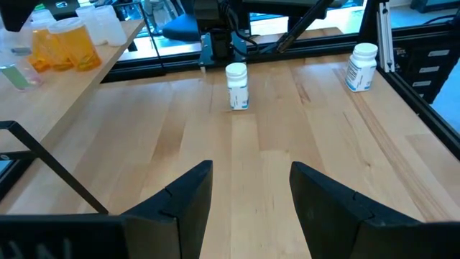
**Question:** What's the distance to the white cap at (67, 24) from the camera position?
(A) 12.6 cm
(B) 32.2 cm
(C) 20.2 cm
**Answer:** B

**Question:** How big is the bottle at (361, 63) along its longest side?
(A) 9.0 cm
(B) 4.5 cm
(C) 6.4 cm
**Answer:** A

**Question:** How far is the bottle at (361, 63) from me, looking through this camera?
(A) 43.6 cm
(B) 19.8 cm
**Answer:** A

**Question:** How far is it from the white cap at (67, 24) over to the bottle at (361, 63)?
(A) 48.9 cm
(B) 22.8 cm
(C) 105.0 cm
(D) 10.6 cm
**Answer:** A

